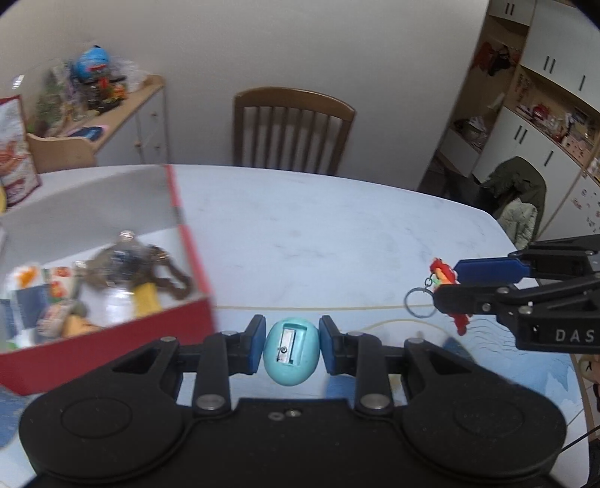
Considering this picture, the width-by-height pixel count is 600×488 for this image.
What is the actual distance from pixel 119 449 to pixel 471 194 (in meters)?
1.780

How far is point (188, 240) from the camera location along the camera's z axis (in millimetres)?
251

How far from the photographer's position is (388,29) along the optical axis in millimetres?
793

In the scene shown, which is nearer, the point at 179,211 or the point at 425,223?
the point at 179,211

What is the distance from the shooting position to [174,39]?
0.747 m

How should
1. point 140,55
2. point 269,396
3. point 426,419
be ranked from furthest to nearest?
1. point 140,55
2. point 269,396
3. point 426,419

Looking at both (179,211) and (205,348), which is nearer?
(205,348)

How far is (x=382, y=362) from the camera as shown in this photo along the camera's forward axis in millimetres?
81

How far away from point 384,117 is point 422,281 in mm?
992

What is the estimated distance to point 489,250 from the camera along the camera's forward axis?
51.2 cm

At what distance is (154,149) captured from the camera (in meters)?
0.917

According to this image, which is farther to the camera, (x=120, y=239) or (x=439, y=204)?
(x=439, y=204)

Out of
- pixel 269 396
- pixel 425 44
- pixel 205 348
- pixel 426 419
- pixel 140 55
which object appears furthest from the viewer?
pixel 425 44

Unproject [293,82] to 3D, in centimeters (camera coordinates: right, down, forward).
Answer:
(-0.2, -69.7, 96.8)

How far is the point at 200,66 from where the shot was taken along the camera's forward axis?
859 millimetres

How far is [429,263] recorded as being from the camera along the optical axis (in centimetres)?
44.5

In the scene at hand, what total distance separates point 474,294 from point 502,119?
8.989 ft

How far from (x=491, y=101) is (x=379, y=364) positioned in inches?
121.42

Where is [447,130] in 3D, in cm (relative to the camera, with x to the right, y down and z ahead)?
(173.3, -142.7, 258.7)

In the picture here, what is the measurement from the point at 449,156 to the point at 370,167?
1.994m

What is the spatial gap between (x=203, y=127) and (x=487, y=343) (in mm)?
1212

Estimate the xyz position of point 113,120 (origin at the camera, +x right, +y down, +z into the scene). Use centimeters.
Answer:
(-50.3, -37.8, 59.0)

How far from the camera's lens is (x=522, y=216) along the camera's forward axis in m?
1.080
